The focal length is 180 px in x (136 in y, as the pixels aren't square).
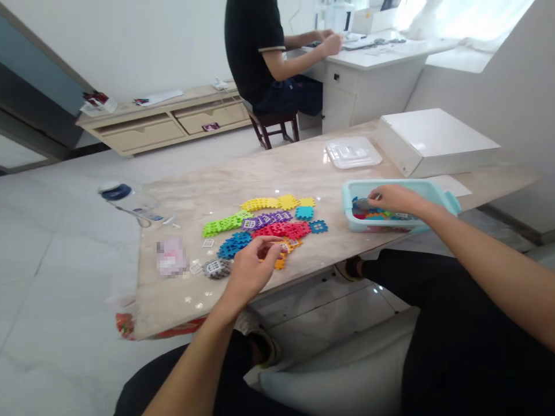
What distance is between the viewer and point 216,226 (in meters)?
0.597

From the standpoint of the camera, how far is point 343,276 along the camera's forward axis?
712 mm

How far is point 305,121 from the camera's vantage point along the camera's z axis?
70.81 inches

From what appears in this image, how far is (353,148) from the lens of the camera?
76.4 cm

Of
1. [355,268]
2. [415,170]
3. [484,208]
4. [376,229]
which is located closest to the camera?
[376,229]

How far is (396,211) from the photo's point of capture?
378mm

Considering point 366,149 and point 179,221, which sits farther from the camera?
point 366,149

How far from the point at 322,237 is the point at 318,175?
12.97 inches

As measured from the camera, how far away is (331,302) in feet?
2.594

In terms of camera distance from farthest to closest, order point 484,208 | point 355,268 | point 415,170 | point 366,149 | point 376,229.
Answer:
1. point 484,208
2. point 366,149
3. point 355,268
4. point 415,170
5. point 376,229

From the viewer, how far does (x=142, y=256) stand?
23.52 inches

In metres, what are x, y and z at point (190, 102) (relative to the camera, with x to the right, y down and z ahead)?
(-0.667, -1.084, 1.454)

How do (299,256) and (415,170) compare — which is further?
(415,170)

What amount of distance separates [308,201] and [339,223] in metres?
0.144

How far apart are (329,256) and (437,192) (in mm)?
355

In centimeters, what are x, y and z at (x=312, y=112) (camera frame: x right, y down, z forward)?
(22.9, -81.4, 114.0)

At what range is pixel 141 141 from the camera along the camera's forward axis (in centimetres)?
168.7

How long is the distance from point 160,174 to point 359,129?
1696 mm

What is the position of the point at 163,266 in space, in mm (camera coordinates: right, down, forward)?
(-337, 230, 587)

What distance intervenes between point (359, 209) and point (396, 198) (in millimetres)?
158

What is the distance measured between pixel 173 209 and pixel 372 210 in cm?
69.3

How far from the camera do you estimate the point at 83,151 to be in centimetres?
219.9

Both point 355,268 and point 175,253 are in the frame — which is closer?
point 175,253
